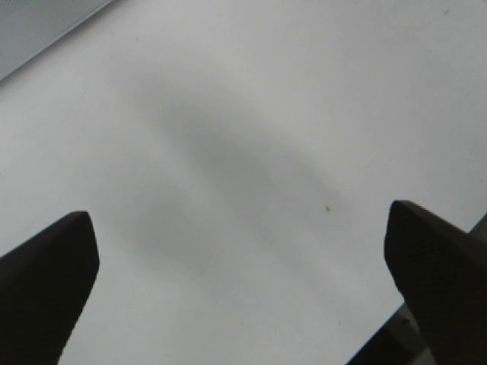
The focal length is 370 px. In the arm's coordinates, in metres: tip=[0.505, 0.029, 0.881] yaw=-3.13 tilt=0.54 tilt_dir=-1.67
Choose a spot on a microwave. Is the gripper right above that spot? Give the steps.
Microwave: pixel (34, 26)
Where the gripper would land: (223, 245)
Offset right in the image: about -0.148 m
Offset up in the image: about 0.164 m
Image right, in the arm's axes = (cos(yaw), sin(yaw)) = (cos(-3.13), sin(-3.13)) = (-1.000, -0.012)
Image up, in the arm's axes = (-sin(yaw), cos(yaw)) = (0.012, -1.000)
Move = offset right * image right + offset up * image up = -0.148 * (-1.000, -0.012) + 0.164 * (0.012, -1.000) = (0.150, -0.162) m
Goal = tip + move = (0.505, 0.029) + (0.150, -0.162) = (0.655, -0.133) m
Length of the move = sqrt(0.150^2 + (-0.162)^2) = 0.221 m
Lined up (within 0.02 m)? 0.221 >= 0.02, so no
